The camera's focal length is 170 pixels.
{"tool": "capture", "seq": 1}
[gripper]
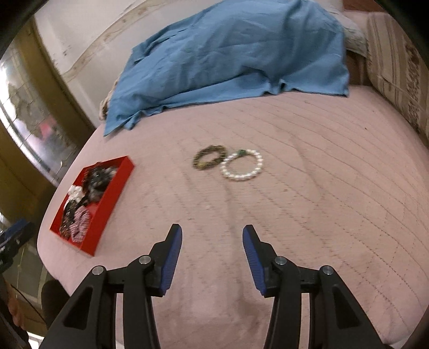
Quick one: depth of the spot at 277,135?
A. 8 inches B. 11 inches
B.
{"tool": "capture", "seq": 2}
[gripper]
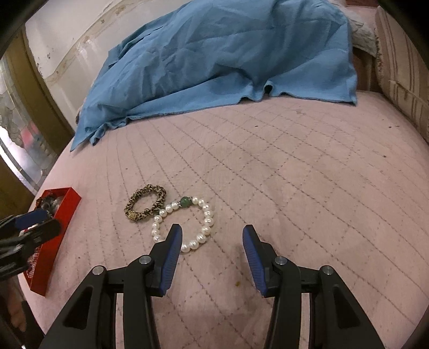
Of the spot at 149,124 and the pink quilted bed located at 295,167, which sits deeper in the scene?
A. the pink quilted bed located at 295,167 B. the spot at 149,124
B.
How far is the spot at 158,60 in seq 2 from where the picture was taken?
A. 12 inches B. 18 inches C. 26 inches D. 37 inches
A.
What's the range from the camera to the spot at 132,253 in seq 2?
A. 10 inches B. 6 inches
B.
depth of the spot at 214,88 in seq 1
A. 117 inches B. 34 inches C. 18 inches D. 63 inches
C.
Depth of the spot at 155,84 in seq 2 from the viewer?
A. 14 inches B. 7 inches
A.
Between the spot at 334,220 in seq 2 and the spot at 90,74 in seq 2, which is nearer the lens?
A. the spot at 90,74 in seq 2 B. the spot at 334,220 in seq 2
B.
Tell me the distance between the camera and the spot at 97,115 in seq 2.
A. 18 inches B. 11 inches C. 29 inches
A.
